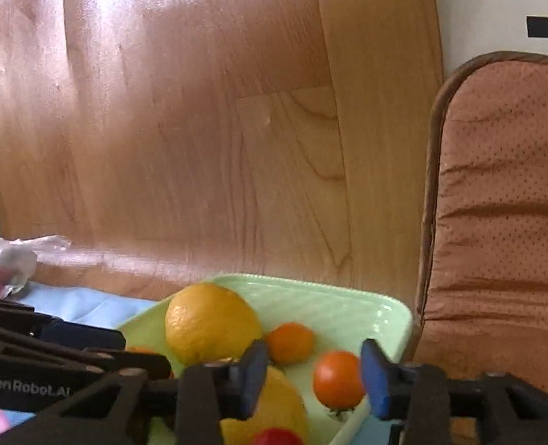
### Relative to the camera, is the spot at [30, 363] nearer than the spot at [224, 216]? Reply YES or NO.
YES

### How do the spot at [386, 401] and the spot at [443, 242] compare, which is closer to the camera?
spot at [386, 401]

### what's the real distance the spot at [30, 363] to the spot at [443, 242]
Give it in centimeters. Just the number.
29.0

### distance camera the spot at [241, 29]
Give it in centimeters. Just the number.
29.5

### Now find how far the spot at [366, 296] is from the spot at [104, 271]. Give it in centimeters. Just the number.
35.8

### depth of the spot at [104, 271]
Give it in centimeters. Just the number.
46.1

### Say the depth of the spot at [366, 296]. Give it in centimeters. Just the number.
24.5

### How far from the spot at [241, 29] is the spot at [224, 216] in centimeters? Just the number.
18.4

